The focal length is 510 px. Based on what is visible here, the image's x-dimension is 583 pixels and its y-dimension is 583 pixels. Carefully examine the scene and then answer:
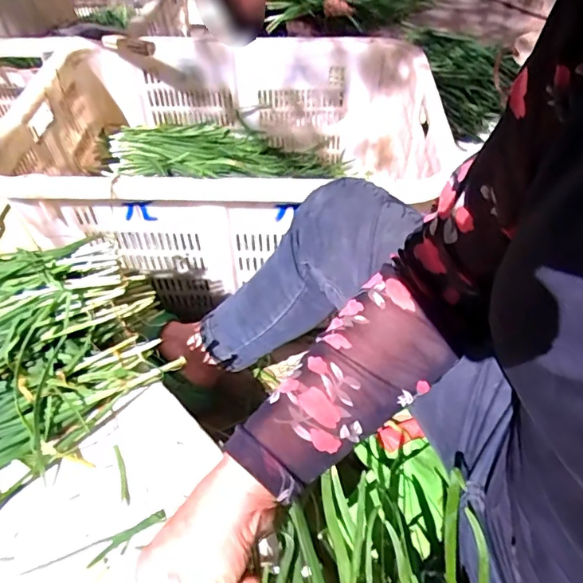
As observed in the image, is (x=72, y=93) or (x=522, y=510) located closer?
(x=522, y=510)

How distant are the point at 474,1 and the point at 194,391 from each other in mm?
2251

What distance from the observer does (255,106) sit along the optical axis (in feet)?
3.458

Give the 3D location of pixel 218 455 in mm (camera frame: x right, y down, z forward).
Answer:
(-80, 180, 563)

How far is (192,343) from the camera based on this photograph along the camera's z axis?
0.782 metres

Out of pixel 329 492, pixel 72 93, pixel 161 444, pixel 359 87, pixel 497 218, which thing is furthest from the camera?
pixel 359 87

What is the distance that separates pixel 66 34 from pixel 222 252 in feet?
1.725

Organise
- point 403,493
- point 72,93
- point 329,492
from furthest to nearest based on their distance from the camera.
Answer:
point 72,93
point 403,493
point 329,492

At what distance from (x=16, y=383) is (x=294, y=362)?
1.506 feet

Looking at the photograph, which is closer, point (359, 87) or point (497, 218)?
point (497, 218)

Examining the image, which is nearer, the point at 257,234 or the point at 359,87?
the point at 257,234

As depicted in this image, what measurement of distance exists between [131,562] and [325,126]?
89.3 cm

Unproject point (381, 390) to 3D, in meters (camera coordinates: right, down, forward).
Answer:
(0.061, 0.068, 0.350)

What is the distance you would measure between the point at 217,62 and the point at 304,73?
6.68 inches

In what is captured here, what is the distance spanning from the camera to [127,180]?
653 millimetres

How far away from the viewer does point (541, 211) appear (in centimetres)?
21.7

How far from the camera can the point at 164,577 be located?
0.316 meters

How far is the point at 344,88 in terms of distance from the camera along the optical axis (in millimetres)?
1044

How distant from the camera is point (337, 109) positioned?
1.073m

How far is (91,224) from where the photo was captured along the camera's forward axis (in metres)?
0.730

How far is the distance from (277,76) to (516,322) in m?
0.909

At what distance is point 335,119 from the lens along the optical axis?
1086 mm

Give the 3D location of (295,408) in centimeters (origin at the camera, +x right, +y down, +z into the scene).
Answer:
(0.2, 7.7, 33.7)
